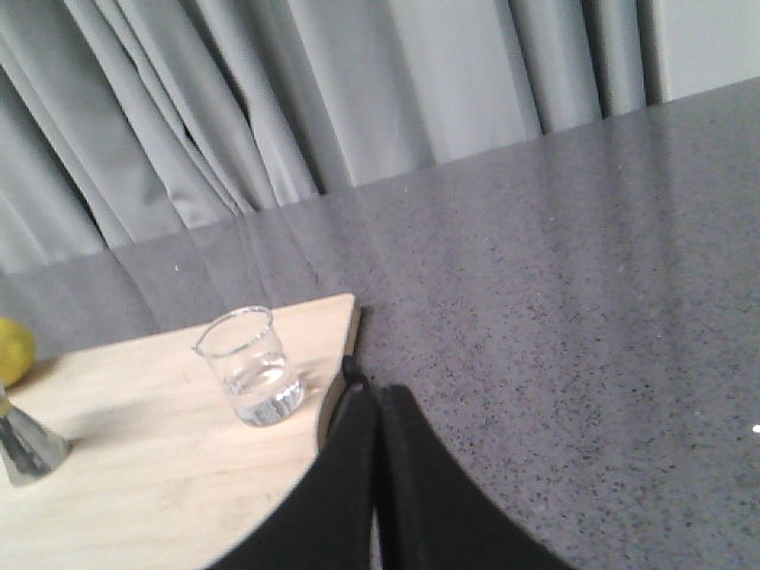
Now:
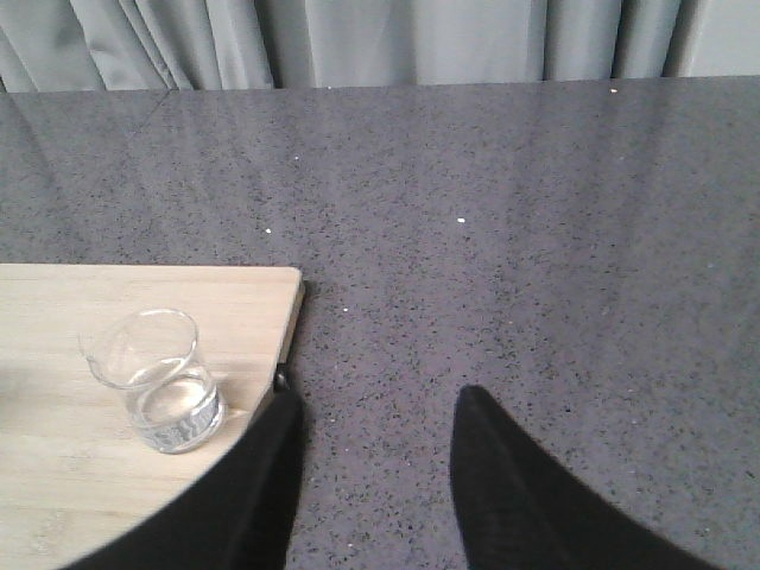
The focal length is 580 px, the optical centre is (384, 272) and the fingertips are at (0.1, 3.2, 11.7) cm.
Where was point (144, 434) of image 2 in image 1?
[245, 414]
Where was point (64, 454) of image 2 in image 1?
[180, 444]
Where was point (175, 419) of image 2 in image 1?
[269, 395]
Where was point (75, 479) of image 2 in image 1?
[191, 457]
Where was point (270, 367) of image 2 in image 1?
[338, 358]
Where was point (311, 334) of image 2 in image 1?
[370, 338]
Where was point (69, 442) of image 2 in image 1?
[183, 436]
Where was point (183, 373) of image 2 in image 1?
[270, 364]
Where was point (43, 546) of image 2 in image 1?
[171, 503]
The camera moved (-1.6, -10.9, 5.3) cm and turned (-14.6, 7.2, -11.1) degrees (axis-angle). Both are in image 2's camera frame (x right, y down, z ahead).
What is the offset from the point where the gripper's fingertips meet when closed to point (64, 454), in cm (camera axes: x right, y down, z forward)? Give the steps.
In image 1: (180, 444)
Lens distortion: small
Corrected for the turn = (180, 444) rotated by (14.6, -7.2, 11.1) degrees = (86, 247)
Shift in y = 247 - 454 = -207 px
Pixels from centre = 247 - 272 = -25 px
Depth = (focal length * move down - pixels from centre * move ahead) / shift = (580 * (-10.9) - (-25) * 5.3) / (-207) = (-6322 - (-132.5)) / (-207) = -6189.5 / (-207) = 29.9 cm
Right of the camera ≈ -16.3 cm
Down from the camera ≈ 9.3 cm
Offset = (right, down, depth) - fingertips = (-16.3, 9.3, 29.9) - (0.1, 3.2, 11.7) = (-16.4, 6.1, 18.2) cm
Would closing now pinch that exact spot? no
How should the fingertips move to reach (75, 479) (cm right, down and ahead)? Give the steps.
In image 1: (191, 457)
Lens distortion: small
Corrected for the turn = (191, 457) rotated by (14.6, -7.2, 11.1) degrees = (97, 262)
Shift in y = 262 - 479 = -217 px
Pixels from centre = 262 - 272 = -10 px
Depth = (focal length * move down - pixels from centre * move ahead) / shift = (580 * (-10.9) - (-10) * 5.3) / (-217) = (-6322 - (-53)) / (-217) = -6269 / (-217) = 28.9 cm
Right of the camera ≈ -15.2 cm
Down from the camera ≈ 10.2 cm
Offset = (right, down, depth) - fingertips = (-15.2, 10.2, 28.9) - (0.1, 3.2, 11.7) = (-15.3, 7.0, 17.2) cm
Would closing now pinch that exact spot? no
